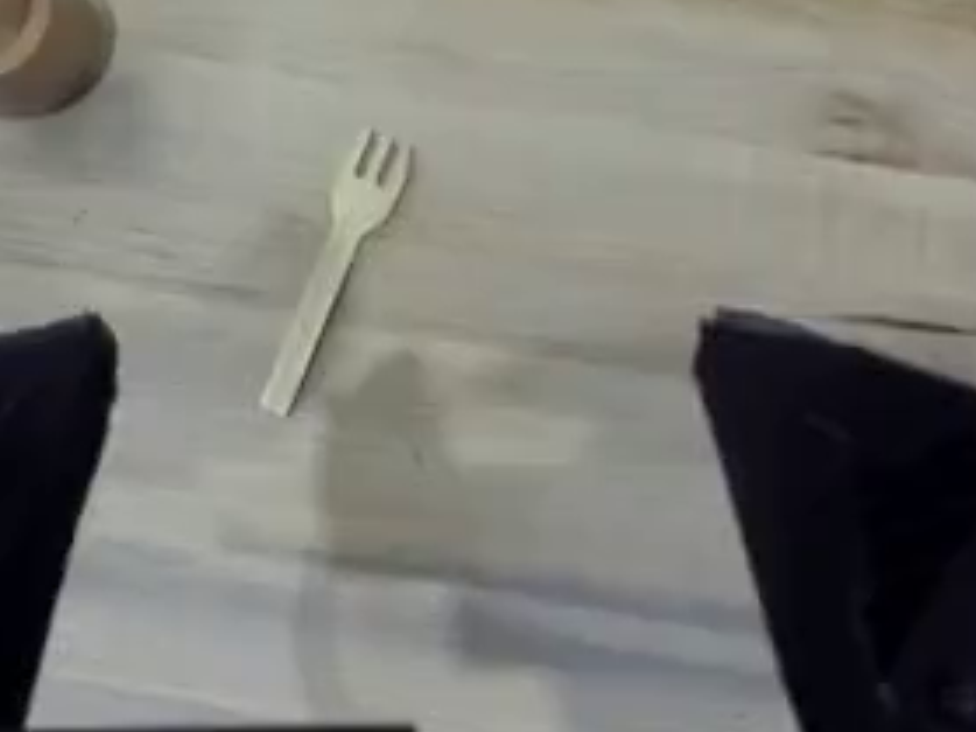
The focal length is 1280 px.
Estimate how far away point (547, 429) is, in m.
0.474
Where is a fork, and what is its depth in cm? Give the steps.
Location: (337, 274)
Edge pixels: (260, 402), (391, 138)
Span in the image = √((391 − 260)² + (402 − 138)²) = 295 px
True span ≈ 11.0 cm
Depth = focal length × true span / span in the image = 1280 × 11.0 / 295 = 47.7 cm
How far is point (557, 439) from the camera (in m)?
0.474
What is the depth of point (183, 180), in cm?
48.5
